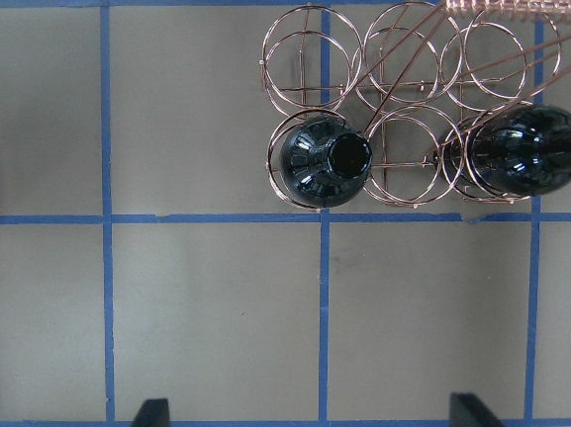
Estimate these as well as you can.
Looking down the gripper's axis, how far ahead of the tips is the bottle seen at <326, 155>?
~0.110 m
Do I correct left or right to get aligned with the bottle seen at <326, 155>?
Right
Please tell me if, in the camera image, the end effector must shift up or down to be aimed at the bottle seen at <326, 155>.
Up
